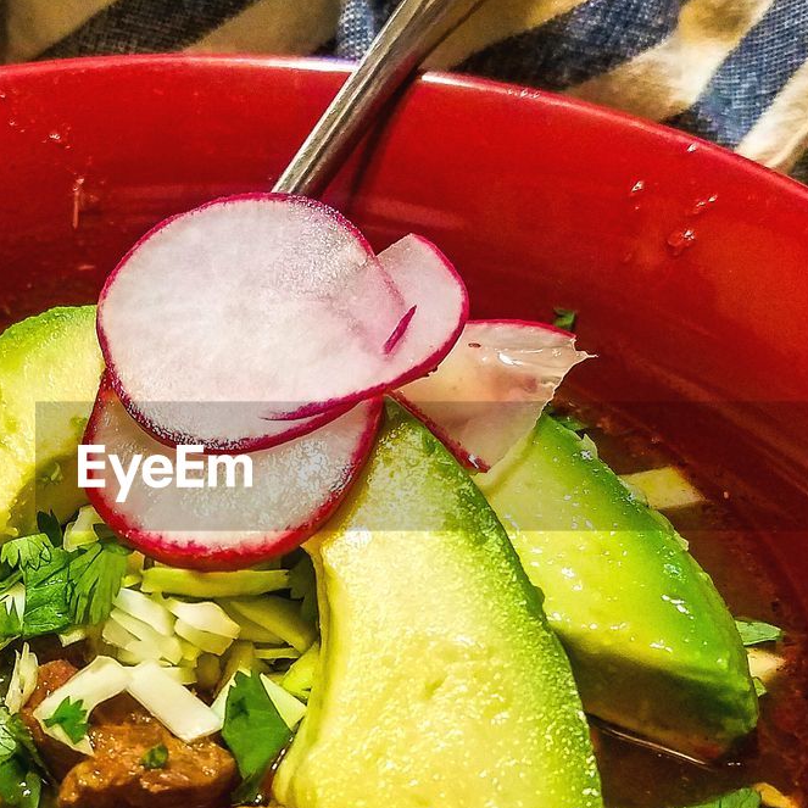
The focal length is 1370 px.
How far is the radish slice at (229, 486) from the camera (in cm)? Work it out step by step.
Opposite edges: (76, 459), (355, 482)
Physical size ≈ 2.9 cm
Size in the image = sqrt((355 - 76)^2 + (482 - 459)^2) = 280 px
Distance = focal length * physical size / size in the image = 1370 * 2.9 / 280 = 14.2 cm
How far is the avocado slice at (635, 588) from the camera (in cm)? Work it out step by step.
Opposite edges: (544, 415), (706, 758)
Physical size ≈ 4.0 cm
Size in the image = sqrt((706 - 544)^2 + (758 - 415)^2) = 379 px
Distance = focal length * physical size / size in the image = 1370 * 4.0 / 379 = 14.5 cm
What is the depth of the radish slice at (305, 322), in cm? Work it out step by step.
Opposite edges: (98, 316), (469, 316)
Physical size ≈ 4.0 cm
Size in the image = 469 - 98 = 371 px
Distance = focal length * physical size / size in the image = 1370 * 4.0 / 371 = 14.8 cm
